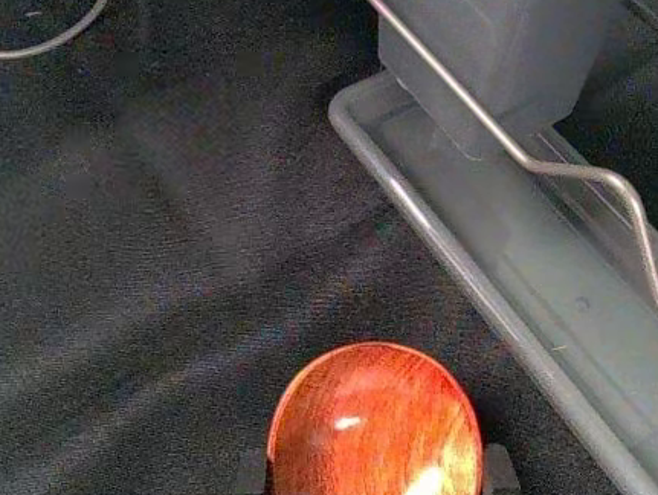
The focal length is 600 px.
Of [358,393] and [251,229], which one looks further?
[251,229]

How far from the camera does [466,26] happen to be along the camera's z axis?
0.516 ft

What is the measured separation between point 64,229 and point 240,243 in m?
0.068

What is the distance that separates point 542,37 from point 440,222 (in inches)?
3.04

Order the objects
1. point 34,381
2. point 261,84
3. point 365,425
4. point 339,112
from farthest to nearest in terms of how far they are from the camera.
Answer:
1. point 261,84
2. point 339,112
3. point 34,381
4. point 365,425

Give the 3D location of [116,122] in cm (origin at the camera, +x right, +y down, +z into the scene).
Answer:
(-9.0, -5.3, 25.4)

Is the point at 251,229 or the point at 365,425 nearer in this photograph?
the point at 365,425

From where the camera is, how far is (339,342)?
208 mm

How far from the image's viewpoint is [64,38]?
0.808 ft

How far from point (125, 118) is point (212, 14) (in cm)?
7.0

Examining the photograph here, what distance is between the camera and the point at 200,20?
283 millimetres

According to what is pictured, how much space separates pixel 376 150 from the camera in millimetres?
227

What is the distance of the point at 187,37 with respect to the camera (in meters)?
0.277

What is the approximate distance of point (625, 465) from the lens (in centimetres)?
17.5

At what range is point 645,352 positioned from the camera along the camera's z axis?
19.2 centimetres

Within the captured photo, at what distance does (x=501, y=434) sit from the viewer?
0.631 feet

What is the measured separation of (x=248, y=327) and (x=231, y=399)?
0.084 ft

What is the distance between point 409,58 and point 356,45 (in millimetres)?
87

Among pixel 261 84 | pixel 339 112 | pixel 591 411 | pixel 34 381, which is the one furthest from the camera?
pixel 261 84

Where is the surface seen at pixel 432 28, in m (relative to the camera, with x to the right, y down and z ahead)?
(0.030, -0.063, 0.172)

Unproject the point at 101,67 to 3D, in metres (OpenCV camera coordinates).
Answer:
(-0.102, -0.080, 0.269)

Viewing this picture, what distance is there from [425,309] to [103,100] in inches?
6.46

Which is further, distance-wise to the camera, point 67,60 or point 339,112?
point 67,60
